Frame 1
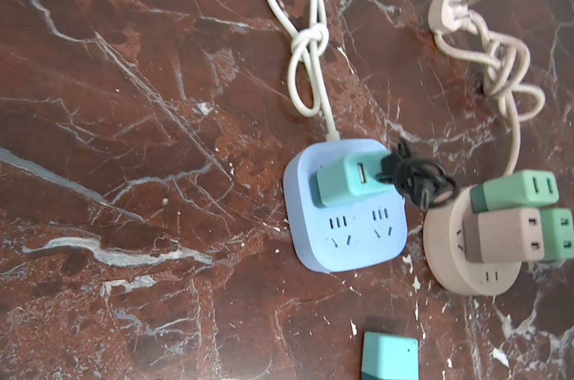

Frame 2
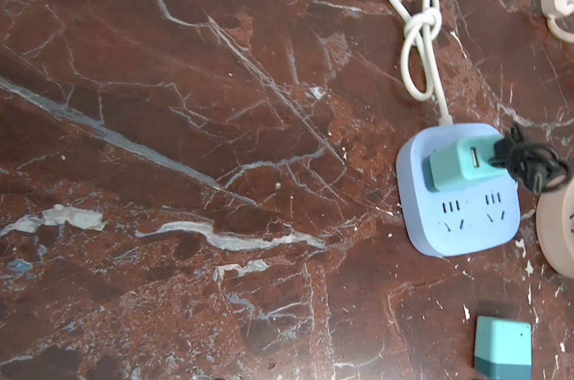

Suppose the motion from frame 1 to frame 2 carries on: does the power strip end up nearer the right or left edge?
Right.
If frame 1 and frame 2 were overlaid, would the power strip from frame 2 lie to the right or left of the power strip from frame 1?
Right.
